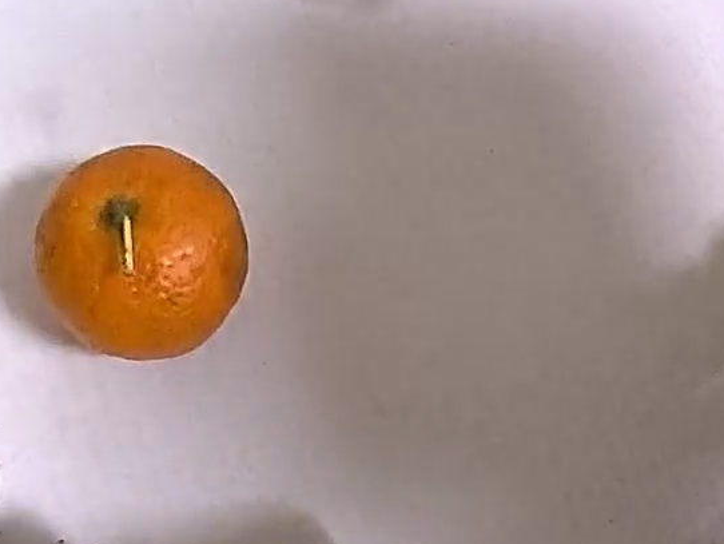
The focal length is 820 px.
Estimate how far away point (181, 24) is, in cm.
16.9
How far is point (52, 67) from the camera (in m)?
0.164
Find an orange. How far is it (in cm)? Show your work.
Position in the image: (143, 254)
Endpoints: (35, 252), (247, 252)
Apparent span = 247 - 35 = 212 px
True span ≈ 3.4 cm
Distance from the camera = focal length · true span / apparent span = 820 · 3.4 / 212 = 13.2 cm
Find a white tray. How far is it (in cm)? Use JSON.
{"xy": [498, 43], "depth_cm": 17.2}
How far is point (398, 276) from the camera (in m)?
0.154
